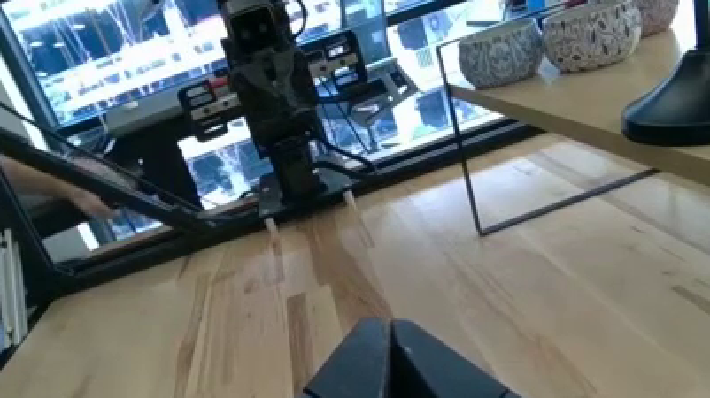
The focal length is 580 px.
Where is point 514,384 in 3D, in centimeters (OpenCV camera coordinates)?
(9.9, 11.6, 34.9)

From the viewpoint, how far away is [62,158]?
0.731 metres

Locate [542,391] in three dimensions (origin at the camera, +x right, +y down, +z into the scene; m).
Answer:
(0.112, 0.116, 0.336)

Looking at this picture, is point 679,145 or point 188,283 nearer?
point 679,145

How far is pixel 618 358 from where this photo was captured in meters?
0.345

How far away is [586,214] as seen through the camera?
1.757 feet

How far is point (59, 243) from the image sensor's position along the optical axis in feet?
3.149

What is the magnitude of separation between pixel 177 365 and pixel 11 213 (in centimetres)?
38.7

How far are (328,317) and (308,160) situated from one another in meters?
0.315

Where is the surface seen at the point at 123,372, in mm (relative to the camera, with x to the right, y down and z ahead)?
(-215, 161, 512)

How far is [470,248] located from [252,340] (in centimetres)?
21.8

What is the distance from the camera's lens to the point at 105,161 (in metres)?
1.172

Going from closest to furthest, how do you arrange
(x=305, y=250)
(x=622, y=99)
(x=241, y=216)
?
(x=622, y=99) → (x=305, y=250) → (x=241, y=216)

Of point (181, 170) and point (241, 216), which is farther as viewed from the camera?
point (181, 170)

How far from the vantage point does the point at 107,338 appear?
23.29 inches

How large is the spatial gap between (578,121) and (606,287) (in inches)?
6.51

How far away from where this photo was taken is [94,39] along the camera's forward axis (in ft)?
11.794

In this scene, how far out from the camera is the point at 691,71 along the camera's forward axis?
24.7cm

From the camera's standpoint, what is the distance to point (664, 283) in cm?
39.9

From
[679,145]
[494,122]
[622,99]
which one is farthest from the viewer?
[494,122]

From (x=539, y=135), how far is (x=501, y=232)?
0.301 metres

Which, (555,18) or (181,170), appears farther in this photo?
(181,170)

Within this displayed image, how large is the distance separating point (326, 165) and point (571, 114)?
518mm
